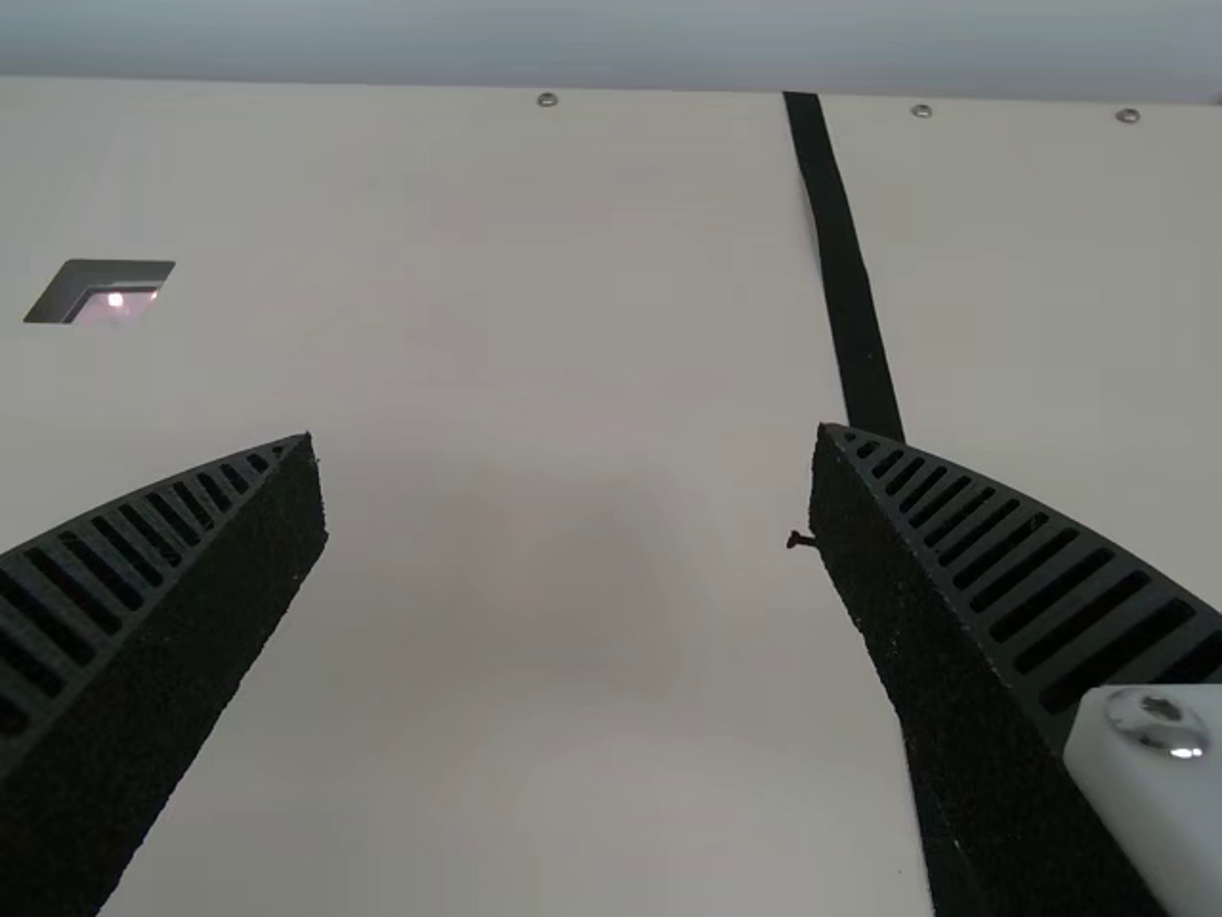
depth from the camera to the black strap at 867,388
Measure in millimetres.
about 359 mm
